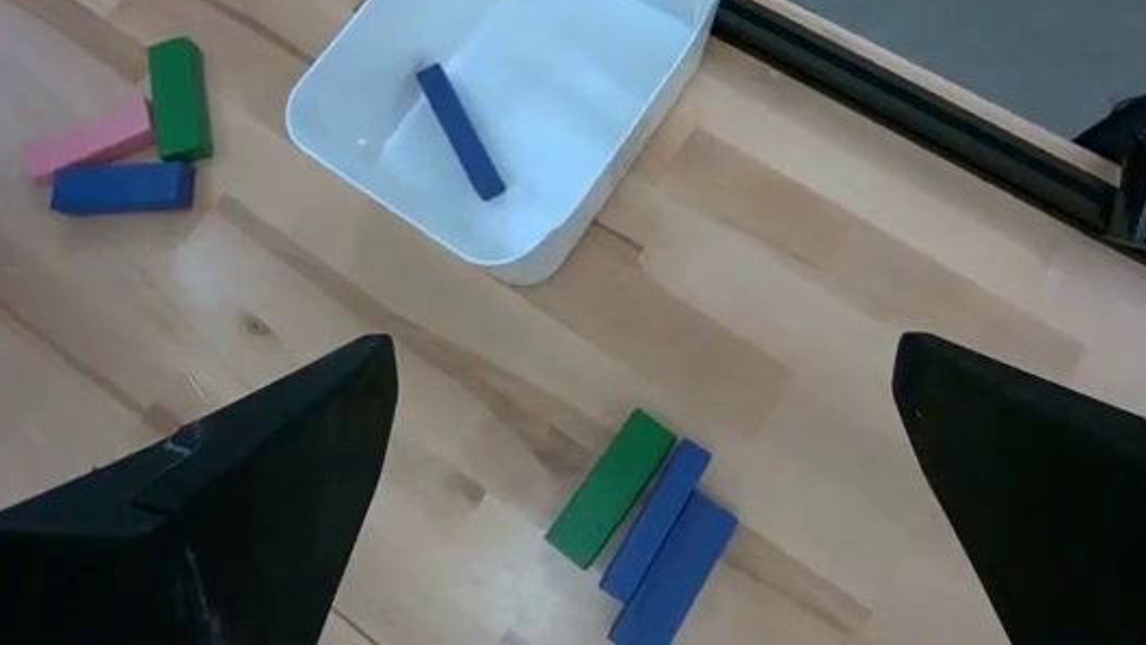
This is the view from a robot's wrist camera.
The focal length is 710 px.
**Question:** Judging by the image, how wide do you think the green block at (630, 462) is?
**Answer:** 24 mm.

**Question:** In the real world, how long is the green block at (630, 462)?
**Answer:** 74 mm.

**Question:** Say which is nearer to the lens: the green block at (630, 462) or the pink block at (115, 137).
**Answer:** The green block.

